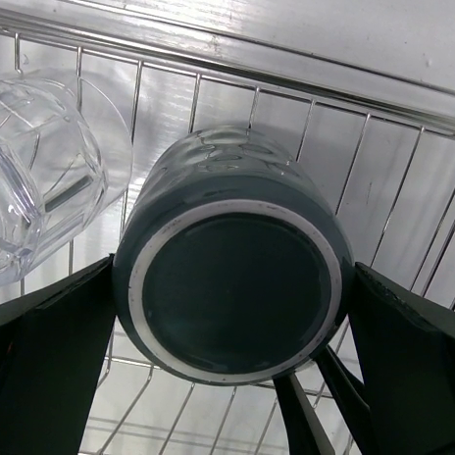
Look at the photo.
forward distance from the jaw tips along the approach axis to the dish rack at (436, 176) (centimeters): 9
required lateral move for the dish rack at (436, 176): right
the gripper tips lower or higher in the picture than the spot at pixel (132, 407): higher
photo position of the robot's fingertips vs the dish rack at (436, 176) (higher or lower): lower
